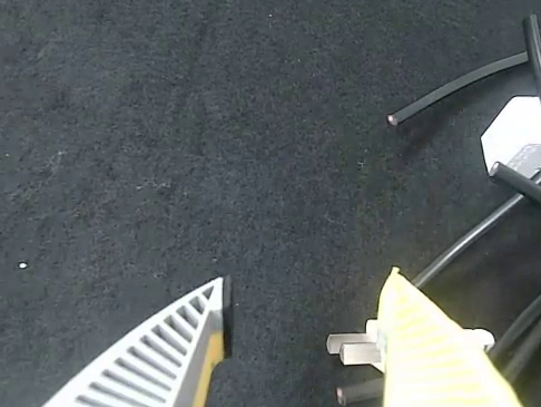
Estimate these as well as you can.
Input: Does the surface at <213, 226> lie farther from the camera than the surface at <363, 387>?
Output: Yep
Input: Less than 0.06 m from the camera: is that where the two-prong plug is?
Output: Nope
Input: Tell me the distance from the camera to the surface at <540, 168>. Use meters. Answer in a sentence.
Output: Its depth is about 0.189 m.
